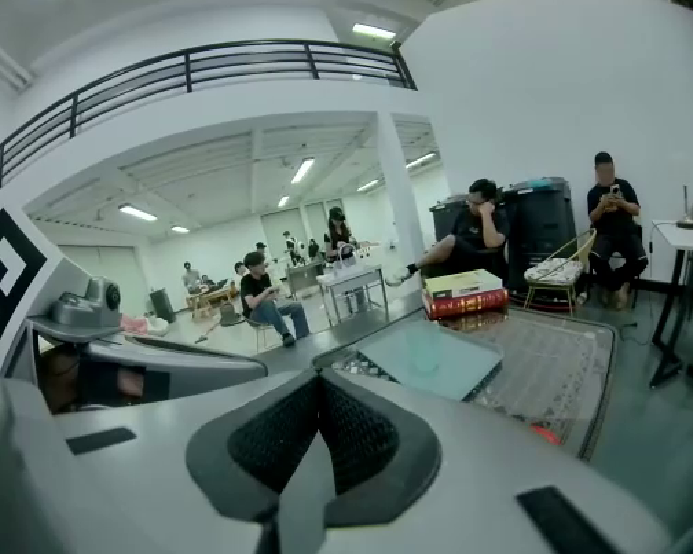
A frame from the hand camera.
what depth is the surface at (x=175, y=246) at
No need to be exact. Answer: 441 cm
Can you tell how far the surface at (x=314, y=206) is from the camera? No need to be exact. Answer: 528 cm
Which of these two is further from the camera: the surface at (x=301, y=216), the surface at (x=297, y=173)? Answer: the surface at (x=301, y=216)
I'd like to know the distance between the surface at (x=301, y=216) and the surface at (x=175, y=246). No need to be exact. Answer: 358 cm
